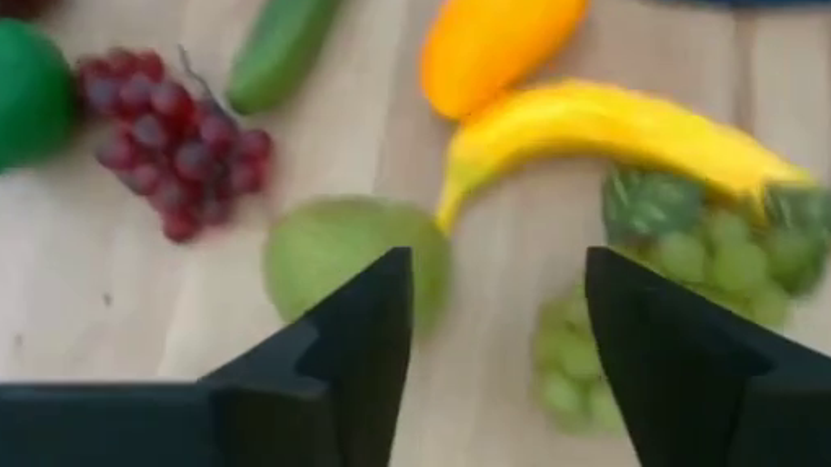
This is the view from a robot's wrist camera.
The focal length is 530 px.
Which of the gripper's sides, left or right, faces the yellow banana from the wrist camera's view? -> right
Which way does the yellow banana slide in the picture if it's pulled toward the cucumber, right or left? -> left
